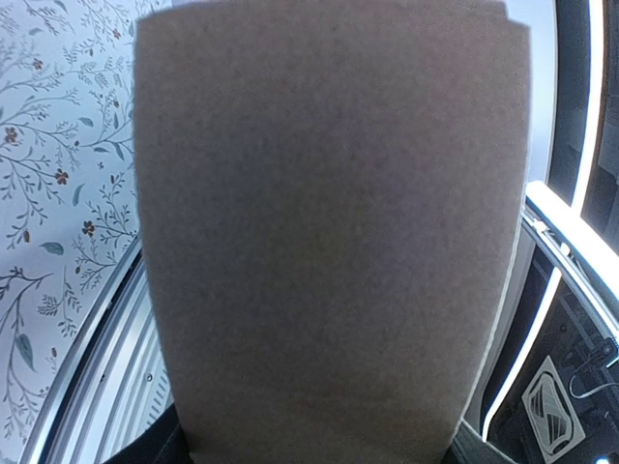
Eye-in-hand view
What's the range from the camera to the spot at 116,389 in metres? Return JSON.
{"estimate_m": 0.28}

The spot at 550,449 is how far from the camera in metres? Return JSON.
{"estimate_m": 2.14}

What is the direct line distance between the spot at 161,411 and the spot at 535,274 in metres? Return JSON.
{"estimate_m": 3.44}

